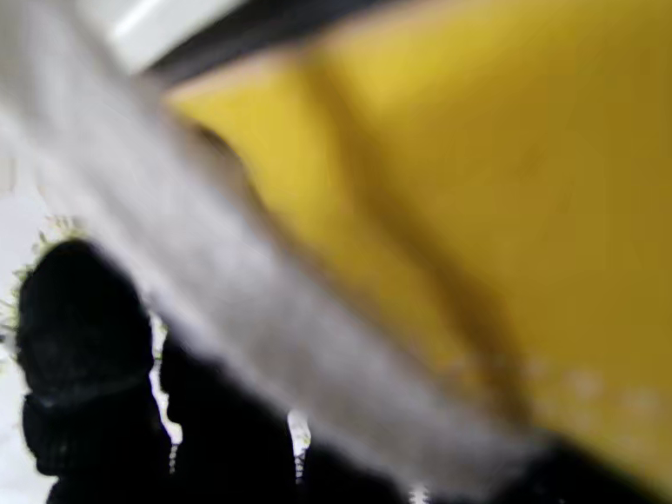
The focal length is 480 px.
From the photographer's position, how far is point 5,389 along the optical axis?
27.5 centimetres

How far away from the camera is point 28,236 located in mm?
284

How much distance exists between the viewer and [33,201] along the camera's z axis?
0.938 ft

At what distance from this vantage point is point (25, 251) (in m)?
0.283
